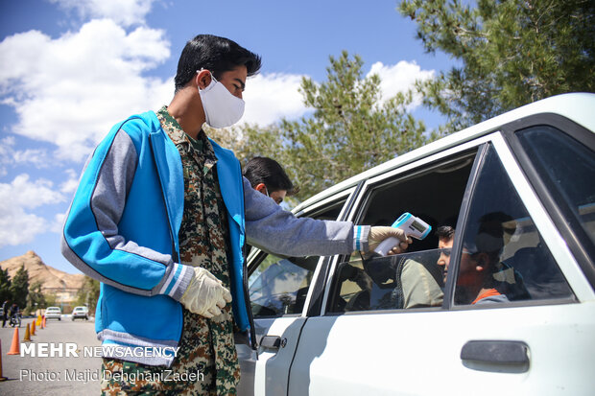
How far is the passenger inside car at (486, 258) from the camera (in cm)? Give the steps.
Endpoints: (484, 215), (481, 299)
True size ≈ 27.6 cm
Size in the image = √((484 − 481)² + (299 − 215)²) = 84 px
Focal length ≈ 440 px
Distance from the camera = focal length × true size / size in the image = 440 × 27.6 / 84 = 144.6 cm
